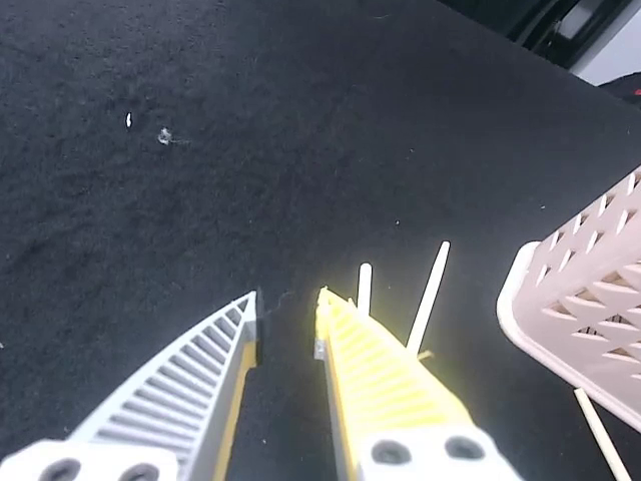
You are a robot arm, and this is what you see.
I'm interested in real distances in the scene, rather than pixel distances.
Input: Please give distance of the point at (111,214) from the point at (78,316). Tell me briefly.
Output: Estimated: 0.048 m.
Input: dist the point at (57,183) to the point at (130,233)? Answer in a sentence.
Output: The distance is about 0.041 m.
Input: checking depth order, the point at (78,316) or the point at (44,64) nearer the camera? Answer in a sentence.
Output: The point at (78,316) sits closer.
